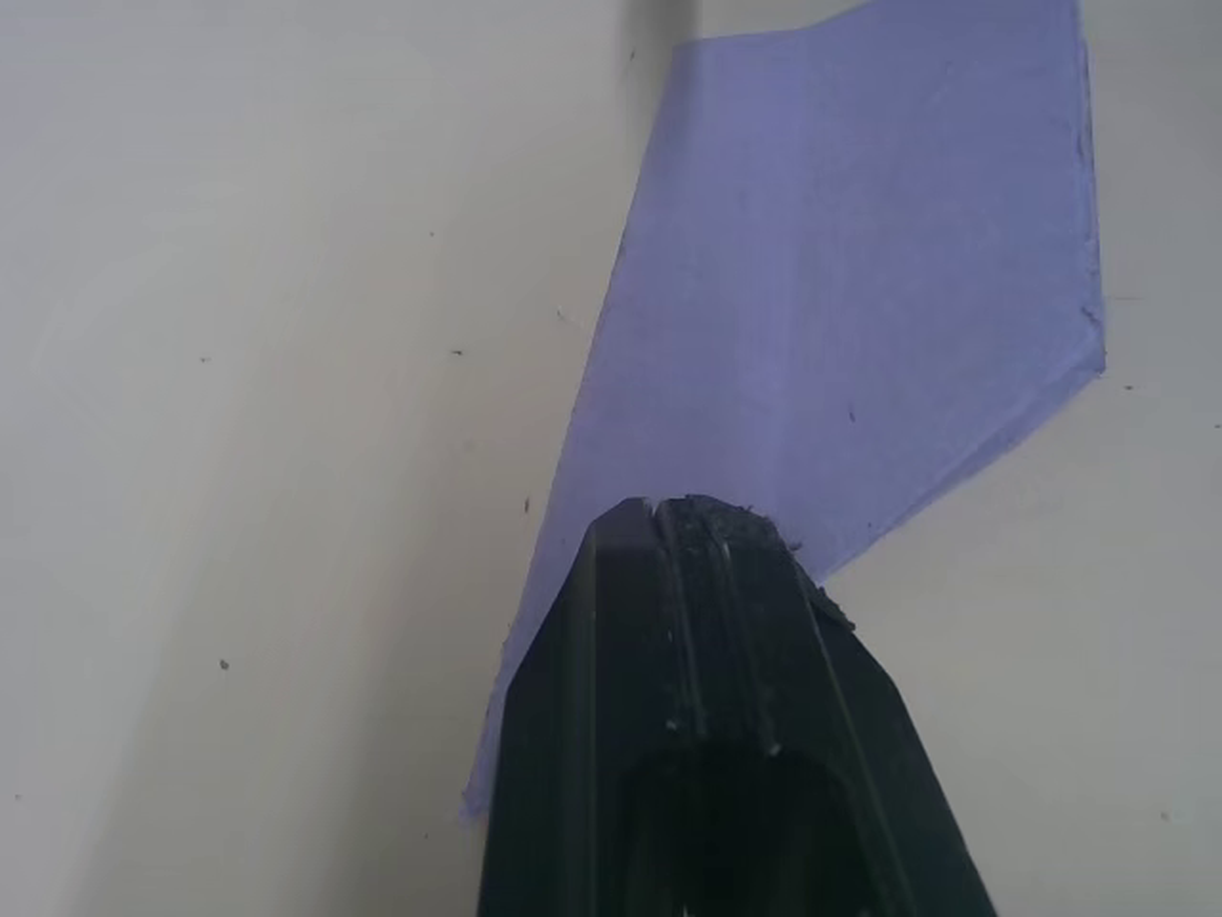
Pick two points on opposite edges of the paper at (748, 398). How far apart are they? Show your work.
Actual span ≈ 5.7 cm
Edges: (590, 353), (981, 466)
Span in pixels = √((981 - 590)² + (466 - 353)²) = 407 px
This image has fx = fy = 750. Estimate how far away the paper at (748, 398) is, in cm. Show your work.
Distance = focal length × actual span / span in pixels = 750 × 5.7 / 407 = 10.5 cm
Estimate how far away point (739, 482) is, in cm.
10.2
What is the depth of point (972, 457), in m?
0.098
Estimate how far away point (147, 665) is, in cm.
10.4
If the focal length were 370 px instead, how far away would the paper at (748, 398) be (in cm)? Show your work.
Distance = focal length × actual span / span in pixels = 370 × 5.7 / 407 = 5.2 cm
